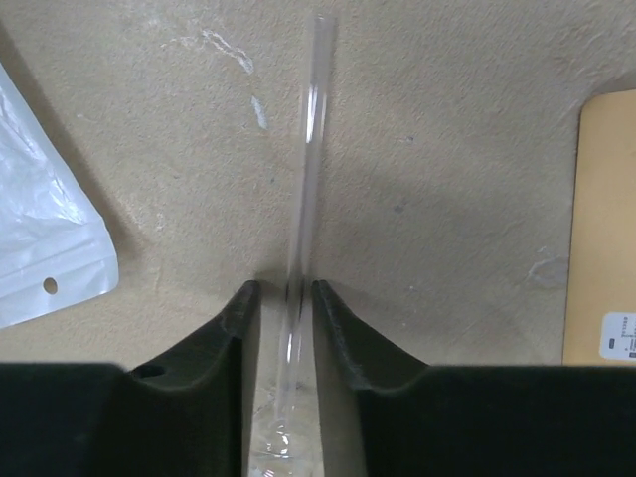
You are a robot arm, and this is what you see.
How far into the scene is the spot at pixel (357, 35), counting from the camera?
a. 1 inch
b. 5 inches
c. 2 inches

b. 5 inches

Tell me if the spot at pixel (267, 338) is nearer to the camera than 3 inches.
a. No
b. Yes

a. No

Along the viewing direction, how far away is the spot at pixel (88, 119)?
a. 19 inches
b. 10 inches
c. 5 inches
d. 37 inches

c. 5 inches

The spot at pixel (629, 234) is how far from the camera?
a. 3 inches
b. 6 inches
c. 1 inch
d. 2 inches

b. 6 inches

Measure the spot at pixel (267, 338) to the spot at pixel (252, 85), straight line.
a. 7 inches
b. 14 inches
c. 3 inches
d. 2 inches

c. 3 inches

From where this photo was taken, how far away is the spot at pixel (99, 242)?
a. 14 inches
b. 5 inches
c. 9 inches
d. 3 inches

b. 5 inches

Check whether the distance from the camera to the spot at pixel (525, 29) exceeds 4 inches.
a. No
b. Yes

b. Yes

